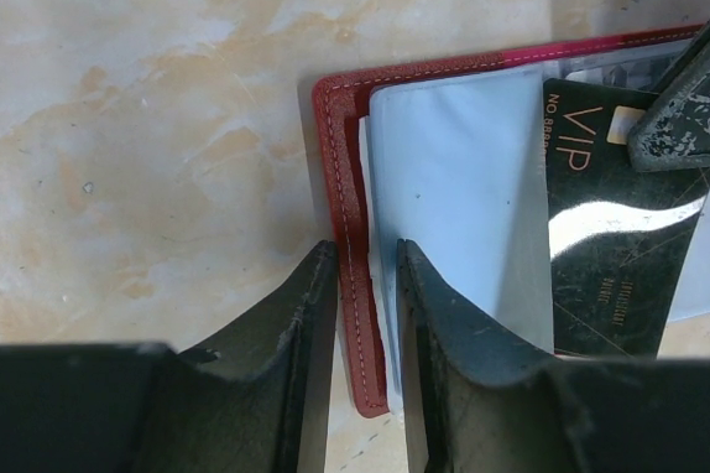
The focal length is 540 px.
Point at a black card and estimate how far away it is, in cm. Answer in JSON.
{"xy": [624, 212], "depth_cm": 16.1}
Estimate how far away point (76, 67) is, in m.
0.125
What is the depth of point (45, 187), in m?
0.128
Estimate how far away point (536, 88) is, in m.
0.156
